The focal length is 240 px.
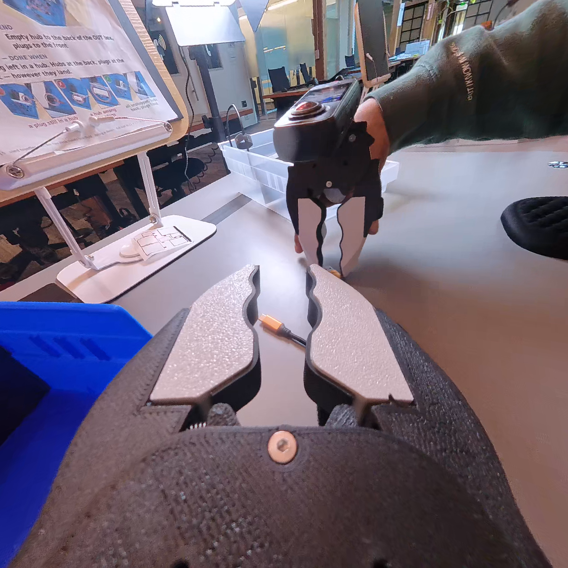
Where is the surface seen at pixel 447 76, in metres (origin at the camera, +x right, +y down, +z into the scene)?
(0.150, -0.191, 0.219)

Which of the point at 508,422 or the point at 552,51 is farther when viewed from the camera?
the point at 552,51

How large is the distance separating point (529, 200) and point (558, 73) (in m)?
0.163

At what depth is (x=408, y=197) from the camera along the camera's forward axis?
417mm

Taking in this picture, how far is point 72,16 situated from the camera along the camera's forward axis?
0.887ft

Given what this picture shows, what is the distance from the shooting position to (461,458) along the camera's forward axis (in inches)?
2.04

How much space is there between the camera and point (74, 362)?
18.6 centimetres

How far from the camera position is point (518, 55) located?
0.205 metres

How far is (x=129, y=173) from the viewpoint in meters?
1.656

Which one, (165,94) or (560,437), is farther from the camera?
(165,94)

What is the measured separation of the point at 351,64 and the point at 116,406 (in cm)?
650.1

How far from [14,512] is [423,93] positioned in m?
0.457

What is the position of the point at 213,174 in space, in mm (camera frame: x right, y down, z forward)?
(-992, -1545, 3350)

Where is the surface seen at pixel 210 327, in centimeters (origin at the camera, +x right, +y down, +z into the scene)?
(-2.6, 1.5, 8.5)

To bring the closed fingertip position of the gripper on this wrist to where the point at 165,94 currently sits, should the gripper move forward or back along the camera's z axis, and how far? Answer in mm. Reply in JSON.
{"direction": "forward", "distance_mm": 211}

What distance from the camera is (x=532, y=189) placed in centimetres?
37.7

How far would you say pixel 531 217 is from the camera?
11.41 inches

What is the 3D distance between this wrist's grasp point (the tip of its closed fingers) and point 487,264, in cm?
26.1

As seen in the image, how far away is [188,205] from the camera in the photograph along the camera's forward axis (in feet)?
1.776

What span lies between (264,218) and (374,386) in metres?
0.403

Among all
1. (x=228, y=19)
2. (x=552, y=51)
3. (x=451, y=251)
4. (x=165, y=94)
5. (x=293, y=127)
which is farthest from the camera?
(x=228, y=19)

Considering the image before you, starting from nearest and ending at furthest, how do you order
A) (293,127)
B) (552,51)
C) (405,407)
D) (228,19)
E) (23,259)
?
(405,407), (293,127), (552,51), (228,19), (23,259)

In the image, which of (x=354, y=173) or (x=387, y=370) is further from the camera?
(x=354, y=173)

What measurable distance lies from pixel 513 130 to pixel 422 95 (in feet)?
0.344

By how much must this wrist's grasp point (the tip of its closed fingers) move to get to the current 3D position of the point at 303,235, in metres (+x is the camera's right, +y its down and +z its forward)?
(0.022, -0.046, 0.127)

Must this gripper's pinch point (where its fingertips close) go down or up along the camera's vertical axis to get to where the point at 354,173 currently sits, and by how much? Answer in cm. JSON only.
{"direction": "up", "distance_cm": 9.3}

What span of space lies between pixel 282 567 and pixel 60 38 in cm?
45.6
